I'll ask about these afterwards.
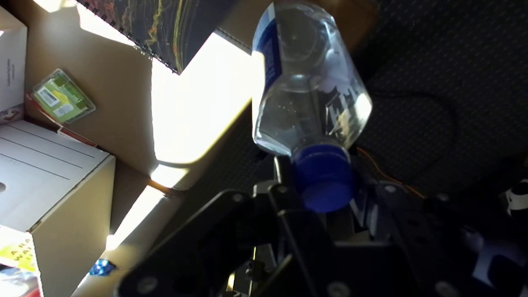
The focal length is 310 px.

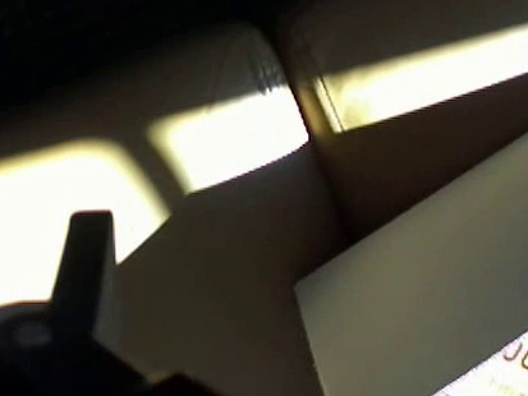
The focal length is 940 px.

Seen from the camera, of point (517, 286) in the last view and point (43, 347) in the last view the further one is point (517, 286) in the last view.
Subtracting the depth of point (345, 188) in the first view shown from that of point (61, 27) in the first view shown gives 0.40 metres.
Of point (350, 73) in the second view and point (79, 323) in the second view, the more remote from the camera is point (350, 73) in the second view.
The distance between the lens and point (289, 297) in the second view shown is 0.77 metres.
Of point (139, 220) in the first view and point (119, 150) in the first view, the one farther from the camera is point (139, 220) in the first view.
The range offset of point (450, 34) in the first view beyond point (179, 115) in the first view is 0.29 metres.
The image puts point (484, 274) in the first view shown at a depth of 0.10 metres.
